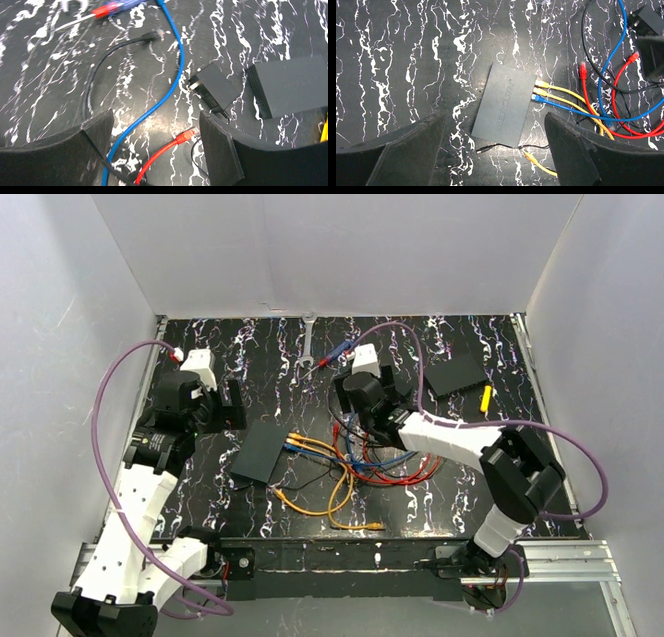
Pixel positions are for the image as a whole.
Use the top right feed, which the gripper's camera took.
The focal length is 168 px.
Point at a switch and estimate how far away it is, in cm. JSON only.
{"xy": [502, 104], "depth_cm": 34.5}
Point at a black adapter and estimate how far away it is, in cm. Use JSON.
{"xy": [647, 19], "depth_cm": 39.3}
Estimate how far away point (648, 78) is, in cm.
26.0
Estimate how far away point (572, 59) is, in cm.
39.8
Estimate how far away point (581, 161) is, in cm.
8.6
